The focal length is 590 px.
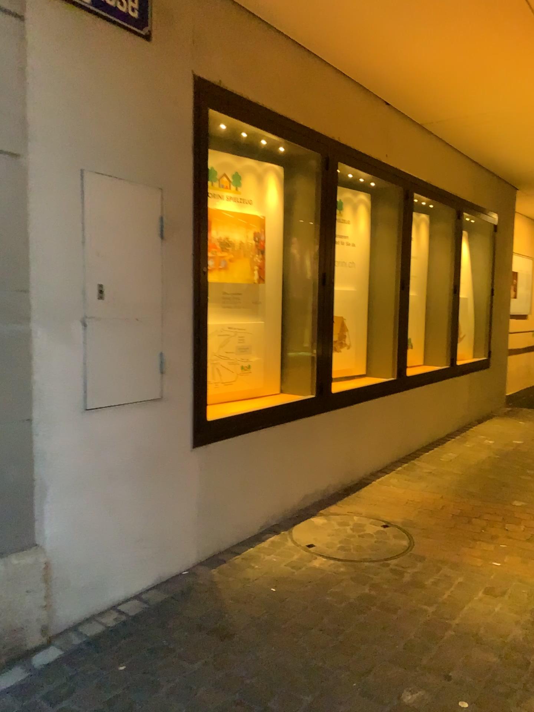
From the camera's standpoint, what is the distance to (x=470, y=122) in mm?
4422

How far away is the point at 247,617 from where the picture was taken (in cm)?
229

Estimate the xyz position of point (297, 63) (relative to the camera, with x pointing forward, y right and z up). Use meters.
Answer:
(3.25, 0.17, 1.56)

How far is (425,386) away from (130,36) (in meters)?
3.62

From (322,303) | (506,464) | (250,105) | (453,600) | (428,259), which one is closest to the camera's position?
(453,600)

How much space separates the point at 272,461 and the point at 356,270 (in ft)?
6.13

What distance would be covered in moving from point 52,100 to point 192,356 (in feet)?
3.86

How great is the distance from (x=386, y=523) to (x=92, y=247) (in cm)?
220

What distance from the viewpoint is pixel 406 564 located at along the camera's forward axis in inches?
109

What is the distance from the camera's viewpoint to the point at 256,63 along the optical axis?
2.95 meters

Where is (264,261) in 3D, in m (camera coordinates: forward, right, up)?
(3.59, -0.01, 0.53)

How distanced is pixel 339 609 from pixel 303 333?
1664mm

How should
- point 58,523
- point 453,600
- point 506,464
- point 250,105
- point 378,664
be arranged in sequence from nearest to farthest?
point 378,664, point 58,523, point 453,600, point 250,105, point 506,464

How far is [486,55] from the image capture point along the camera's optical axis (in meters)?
3.25

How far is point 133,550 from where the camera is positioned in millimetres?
2479

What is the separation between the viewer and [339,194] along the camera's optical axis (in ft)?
14.5

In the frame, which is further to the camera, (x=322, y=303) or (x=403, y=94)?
(x=403, y=94)

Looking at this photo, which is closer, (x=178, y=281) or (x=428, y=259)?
(x=178, y=281)

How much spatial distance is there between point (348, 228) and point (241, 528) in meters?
2.45

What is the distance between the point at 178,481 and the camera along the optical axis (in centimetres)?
268

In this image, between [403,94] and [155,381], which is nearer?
[155,381]

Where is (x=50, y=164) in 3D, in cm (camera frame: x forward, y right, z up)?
(205, -75, 64)

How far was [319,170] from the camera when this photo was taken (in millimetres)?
3527
